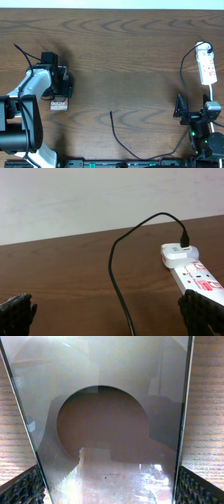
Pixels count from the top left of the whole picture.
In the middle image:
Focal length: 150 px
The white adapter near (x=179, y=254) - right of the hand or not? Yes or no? yes
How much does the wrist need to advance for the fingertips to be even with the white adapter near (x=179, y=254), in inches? 8.6 in
